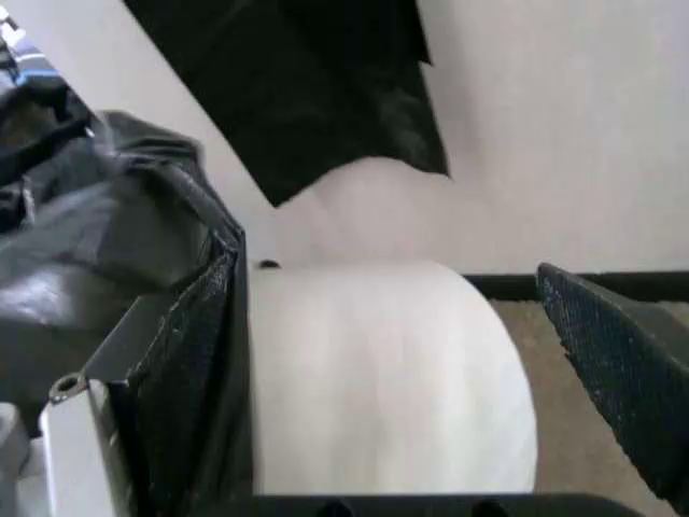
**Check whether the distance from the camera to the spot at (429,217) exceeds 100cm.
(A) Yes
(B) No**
B

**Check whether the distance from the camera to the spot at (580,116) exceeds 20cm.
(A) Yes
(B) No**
A

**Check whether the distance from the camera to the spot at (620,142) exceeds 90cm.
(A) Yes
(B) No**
B

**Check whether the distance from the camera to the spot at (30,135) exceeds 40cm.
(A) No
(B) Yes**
B

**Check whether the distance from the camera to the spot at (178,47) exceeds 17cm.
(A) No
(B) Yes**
B

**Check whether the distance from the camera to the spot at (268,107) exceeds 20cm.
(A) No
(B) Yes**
B

